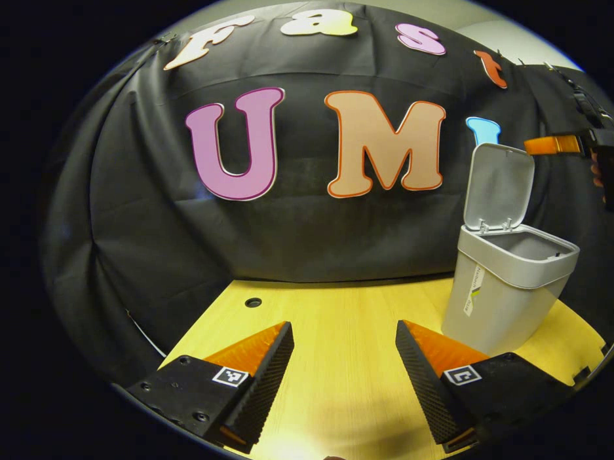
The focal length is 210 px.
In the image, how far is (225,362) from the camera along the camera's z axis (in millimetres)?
84

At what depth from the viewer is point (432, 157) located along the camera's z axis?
1.464ft

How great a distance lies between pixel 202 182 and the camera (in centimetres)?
47.4

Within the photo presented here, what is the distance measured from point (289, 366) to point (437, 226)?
527mm

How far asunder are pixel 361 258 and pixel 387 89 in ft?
1.72

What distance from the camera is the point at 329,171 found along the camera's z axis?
461 mm

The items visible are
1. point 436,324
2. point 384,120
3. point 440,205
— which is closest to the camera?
point 436,324

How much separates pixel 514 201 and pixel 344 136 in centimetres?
41.7

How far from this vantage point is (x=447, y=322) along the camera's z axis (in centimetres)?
31.4

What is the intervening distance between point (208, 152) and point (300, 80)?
0.29 m

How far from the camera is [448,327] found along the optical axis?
30.4cm

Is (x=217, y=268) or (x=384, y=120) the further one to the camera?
(x=217, y=268)

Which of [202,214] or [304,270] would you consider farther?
[304,270]

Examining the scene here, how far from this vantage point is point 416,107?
0.40m

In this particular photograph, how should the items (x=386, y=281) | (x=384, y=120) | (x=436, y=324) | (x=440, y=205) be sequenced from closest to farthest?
(x=436, y=324)
(x=384, y=120)
(x=440, y=205)
(x=386, y=281)

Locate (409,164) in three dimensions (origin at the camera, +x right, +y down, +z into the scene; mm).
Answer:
(248, -190, 455)

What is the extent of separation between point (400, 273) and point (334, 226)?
0.835ft

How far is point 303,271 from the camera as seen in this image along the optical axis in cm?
57.3

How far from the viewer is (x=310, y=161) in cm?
45.3

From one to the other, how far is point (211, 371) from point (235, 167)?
472mm

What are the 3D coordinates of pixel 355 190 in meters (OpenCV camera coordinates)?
(0.112, -0.108, 0.478)

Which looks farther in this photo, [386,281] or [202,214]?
[386,281]

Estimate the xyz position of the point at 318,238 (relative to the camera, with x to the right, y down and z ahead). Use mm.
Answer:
(29, 24, 530)
